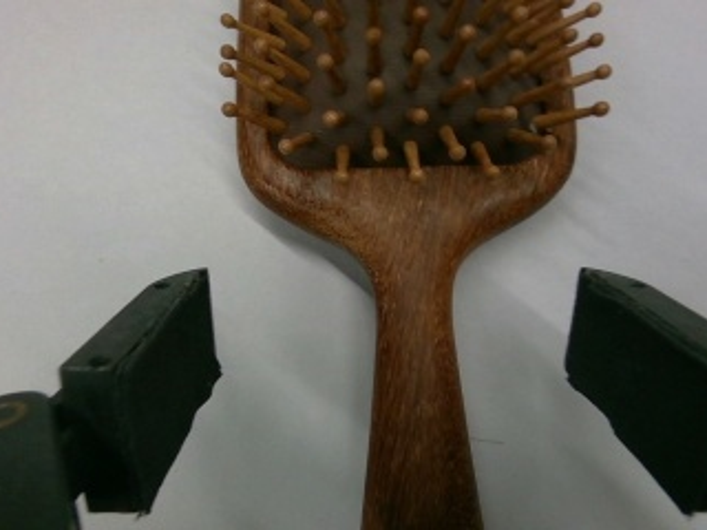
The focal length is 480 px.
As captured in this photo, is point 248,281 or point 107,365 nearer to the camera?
point 107,365

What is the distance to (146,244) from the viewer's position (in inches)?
5.02

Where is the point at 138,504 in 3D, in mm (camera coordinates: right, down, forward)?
(-30, 33, 66)

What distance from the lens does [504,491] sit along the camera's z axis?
0.372 ft

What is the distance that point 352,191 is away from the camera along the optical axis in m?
0.113

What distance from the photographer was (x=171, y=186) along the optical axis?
0.428ft

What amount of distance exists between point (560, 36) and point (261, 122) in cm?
6.5

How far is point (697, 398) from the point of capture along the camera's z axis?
6.2cm

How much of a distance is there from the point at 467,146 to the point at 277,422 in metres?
0.080

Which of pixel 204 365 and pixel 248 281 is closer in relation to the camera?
pixel 204 365

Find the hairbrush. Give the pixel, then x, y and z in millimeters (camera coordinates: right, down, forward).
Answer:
(414, 221), at (14, -10, 111)

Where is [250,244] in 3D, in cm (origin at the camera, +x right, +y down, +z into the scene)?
(-2.7, -0.6, 12.7)

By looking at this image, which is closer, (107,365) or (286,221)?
(107,365)

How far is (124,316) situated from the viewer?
0.073 metres

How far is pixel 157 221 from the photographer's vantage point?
129mm

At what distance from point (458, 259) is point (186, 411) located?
0.217 feet

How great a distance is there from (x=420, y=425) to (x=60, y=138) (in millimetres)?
123

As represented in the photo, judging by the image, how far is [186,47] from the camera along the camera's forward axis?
0.456 ft
